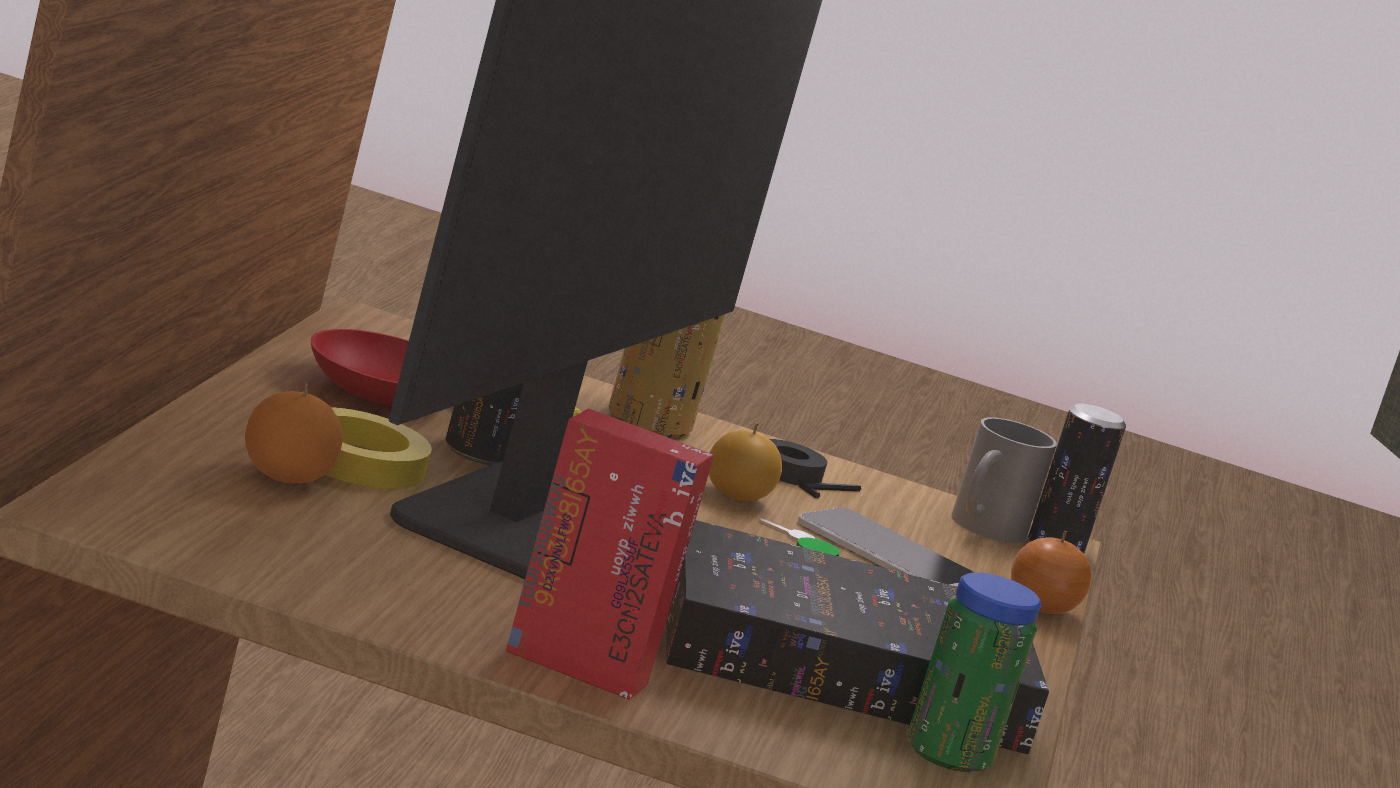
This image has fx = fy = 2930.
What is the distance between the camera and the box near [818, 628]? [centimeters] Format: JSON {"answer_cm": 214}
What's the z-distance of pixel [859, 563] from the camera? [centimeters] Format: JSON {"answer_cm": 230}
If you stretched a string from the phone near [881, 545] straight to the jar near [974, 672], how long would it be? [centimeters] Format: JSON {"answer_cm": 45}
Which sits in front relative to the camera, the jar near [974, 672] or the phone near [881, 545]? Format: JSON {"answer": "jar"}
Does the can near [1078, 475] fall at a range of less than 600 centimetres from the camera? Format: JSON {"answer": true}
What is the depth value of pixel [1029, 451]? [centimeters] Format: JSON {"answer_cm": 262}
